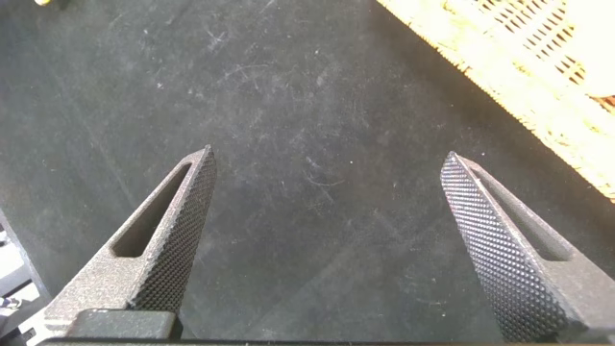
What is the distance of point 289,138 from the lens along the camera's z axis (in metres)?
0.287

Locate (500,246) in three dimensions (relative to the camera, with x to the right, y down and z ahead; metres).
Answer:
(0.055, 0.020, 0.087)

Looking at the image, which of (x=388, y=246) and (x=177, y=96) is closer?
(x=388, y=246)

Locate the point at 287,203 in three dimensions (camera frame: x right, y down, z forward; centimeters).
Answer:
(-1.6, 2.4, 28.2)

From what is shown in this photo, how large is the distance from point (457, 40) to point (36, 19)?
476mm

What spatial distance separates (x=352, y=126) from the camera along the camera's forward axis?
274 mm

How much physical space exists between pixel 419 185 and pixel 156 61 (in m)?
0.295

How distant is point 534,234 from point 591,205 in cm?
20.5

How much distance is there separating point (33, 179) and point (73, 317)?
400 mm

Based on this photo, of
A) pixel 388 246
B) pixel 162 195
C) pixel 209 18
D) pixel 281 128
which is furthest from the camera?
pixel 209 18

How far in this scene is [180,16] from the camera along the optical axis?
330 mm

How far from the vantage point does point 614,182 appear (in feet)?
0.680

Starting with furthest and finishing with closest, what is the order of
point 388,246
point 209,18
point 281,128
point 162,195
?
point 209,18
point 281,128
point 388,246
point 162,195

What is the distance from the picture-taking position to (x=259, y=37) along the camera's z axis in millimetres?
304

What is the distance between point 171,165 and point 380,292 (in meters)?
0.232

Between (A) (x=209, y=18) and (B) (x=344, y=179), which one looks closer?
(B) (x=344, y=179)

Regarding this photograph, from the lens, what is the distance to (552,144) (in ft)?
0.758

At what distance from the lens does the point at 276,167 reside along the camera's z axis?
0.288 meters

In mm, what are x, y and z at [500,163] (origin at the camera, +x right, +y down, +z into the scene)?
(153, -10, 244)

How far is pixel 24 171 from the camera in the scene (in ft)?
1.205

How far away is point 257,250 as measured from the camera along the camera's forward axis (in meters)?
0.285

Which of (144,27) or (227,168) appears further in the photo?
(144,27)

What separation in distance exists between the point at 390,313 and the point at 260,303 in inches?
4.43
